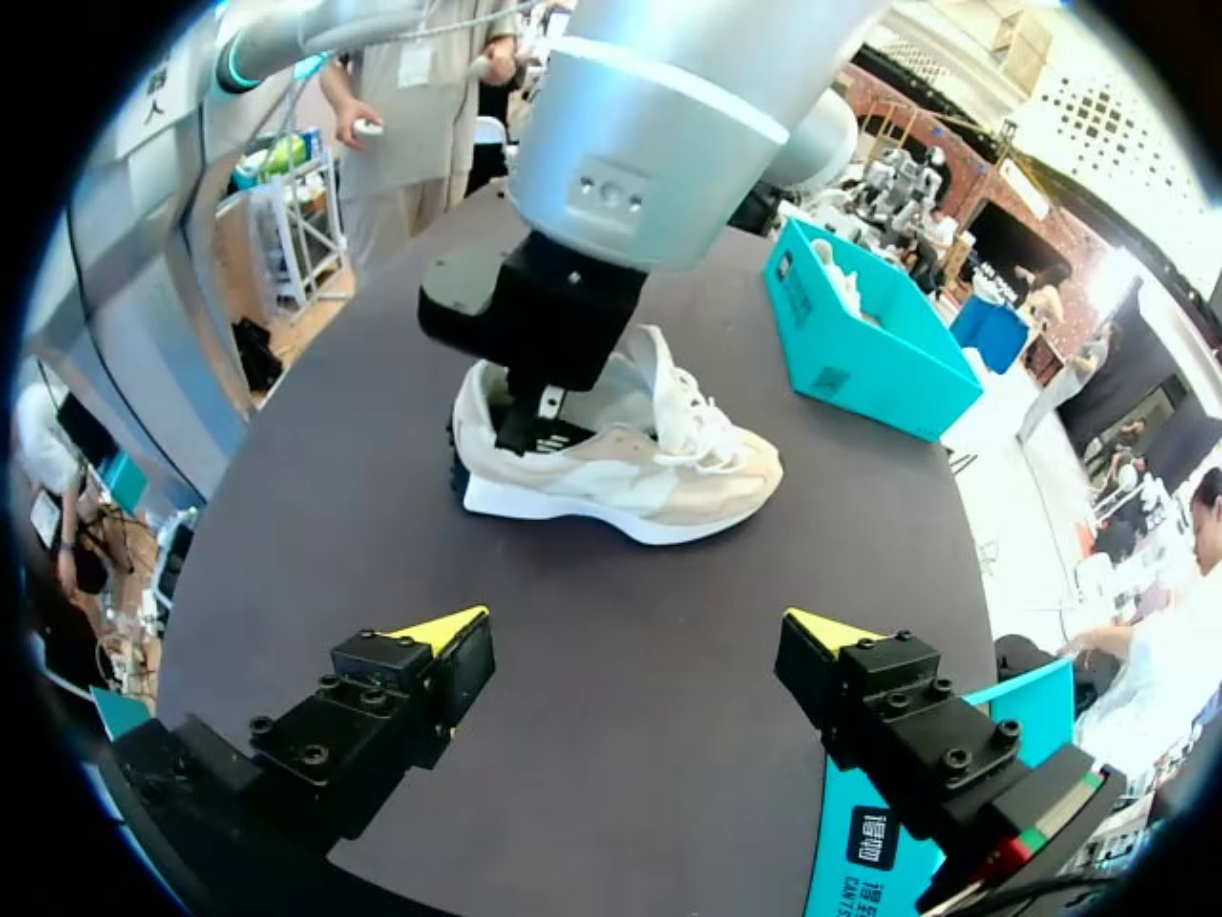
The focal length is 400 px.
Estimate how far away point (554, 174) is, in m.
0.110
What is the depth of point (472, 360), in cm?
41.5
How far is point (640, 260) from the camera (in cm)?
13.6
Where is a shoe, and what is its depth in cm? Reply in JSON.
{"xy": [642, 457], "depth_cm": 27.7}
